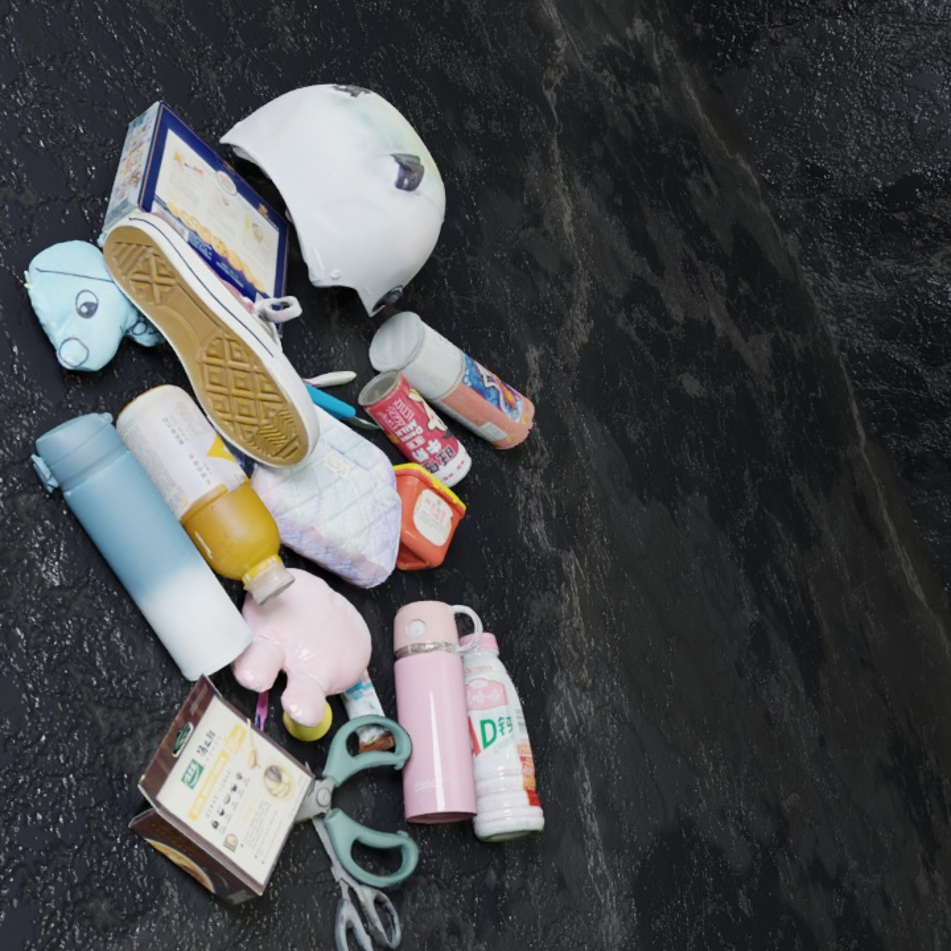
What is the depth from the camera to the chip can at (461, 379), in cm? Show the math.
Edge pixels: (377, 330), (532, 428)
Actual size parallel to the image plane ≈ 20.3 cm
Size in pixels = √((532 − 377)² + (428 − 330)²) = 183 px
Focal length ≈ 1210 px
Depth = focal length × actual size / size in pixels = 1210 × 20.3 / 183 = 134.2 cm
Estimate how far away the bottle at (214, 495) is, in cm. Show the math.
Edge pixels: (142, 395), (279, 593)
Actual size parallel to the image plane ≈ 19.2 cm
Size in pixels = √((279 − 142)² + (593 − 395)²) = 241 px
Depth = focal length × actual size / size in pixels = 1210 × 19.2 / 241 = 96.4 cm
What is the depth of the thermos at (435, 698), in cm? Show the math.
Edge pixels: (424, 600), (441, 822)
Actual size parallel to the image plane ≈ 20.6 cm
Size in pixels = √((441 − 424)² + (822 − 600)²) = 223 px
Depth = focal length × actual size / size in pixels = 1210 × 20.6 / 223 = 111.8 cm
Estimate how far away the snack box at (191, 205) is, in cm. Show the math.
Edge pixels: (119, 159), (288, 241)
Actual size parallel to the image plane ≈ 17.0 cm
Size in pixels = √((288 − 119)² + (241 − 159)²) = 188 px
Depth = focal length × actual size / size in pixels = 1210 × 17.0 / 188 = 109.4 cm
